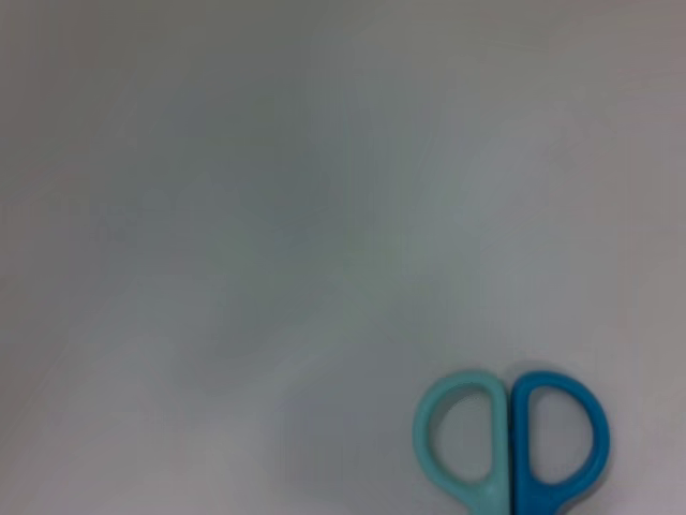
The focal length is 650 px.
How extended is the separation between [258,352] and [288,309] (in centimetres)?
1.5

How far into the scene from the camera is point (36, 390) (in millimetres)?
194

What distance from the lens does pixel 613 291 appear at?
188 millimetres

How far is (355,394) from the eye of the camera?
189 mm

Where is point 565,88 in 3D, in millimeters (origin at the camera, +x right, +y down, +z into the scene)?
(64, -51, 195)

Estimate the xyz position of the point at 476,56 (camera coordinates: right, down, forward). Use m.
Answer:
(0.038, -0.061, 0.197)

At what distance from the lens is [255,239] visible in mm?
196

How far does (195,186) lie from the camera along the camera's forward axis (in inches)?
7.82

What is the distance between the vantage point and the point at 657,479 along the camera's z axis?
0.597 feet

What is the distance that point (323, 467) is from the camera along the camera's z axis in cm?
18.7

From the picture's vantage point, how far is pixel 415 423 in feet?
0.60

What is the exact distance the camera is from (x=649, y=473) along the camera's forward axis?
0.598ft

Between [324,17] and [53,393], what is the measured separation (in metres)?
0.14

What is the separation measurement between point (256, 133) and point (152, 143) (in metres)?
0.03

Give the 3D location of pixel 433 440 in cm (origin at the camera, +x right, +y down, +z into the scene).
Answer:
(2.4, 5.2, 18.7)

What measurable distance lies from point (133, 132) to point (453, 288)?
4.29 inches

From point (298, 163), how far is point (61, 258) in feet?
0.25

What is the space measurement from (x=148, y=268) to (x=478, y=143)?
0.11 m
